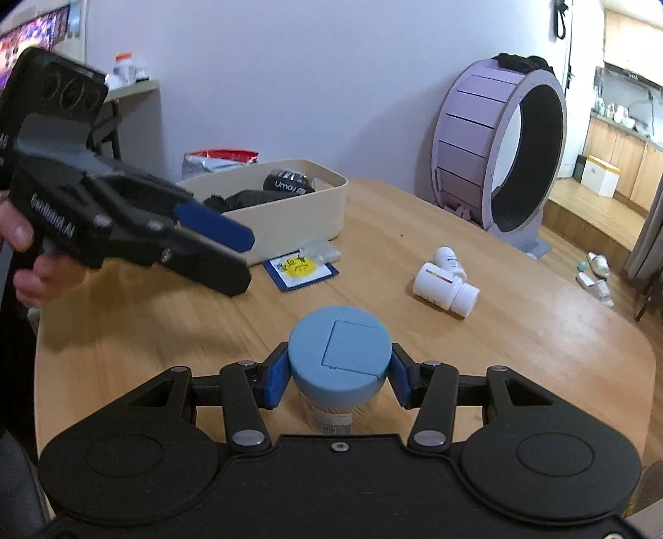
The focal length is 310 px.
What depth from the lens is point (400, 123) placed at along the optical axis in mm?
1017

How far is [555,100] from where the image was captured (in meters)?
0.88

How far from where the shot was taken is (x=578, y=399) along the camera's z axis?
18.4cm

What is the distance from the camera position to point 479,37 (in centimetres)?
91.2

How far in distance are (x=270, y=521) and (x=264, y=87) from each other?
924 mm

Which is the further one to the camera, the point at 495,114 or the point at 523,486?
the point at 495,114

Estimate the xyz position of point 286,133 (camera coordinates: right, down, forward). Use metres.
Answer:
(-0.154, -0.437, 0.848)

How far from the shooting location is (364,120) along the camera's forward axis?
3.096ft

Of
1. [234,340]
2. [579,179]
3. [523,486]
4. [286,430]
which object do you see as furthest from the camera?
[579,179]

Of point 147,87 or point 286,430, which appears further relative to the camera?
point 147,87

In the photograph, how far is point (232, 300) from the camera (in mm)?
264

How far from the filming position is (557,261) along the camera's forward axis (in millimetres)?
1252

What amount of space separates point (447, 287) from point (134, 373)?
26.4cm

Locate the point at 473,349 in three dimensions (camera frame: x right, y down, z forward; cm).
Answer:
(10.9, 5.6, 23.0)

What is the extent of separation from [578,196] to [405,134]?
5.543 feet

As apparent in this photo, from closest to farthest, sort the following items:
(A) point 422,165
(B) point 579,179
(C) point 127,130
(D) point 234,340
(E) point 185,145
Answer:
1. (D) point 234,340
2. (C) point 127,130
3. (E) point 185,145
4. (A) point 422,165
5. (B) point 579,179

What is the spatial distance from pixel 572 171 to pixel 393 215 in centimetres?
278.6

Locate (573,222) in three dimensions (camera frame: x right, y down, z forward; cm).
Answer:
(140.5, -34.0, 143.8)

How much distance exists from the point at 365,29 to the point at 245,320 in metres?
0.98

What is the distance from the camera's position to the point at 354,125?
0.94 metres

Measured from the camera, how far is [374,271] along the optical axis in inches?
11.99

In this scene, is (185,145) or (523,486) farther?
(185,145)

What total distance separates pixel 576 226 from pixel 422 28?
1.40 metres
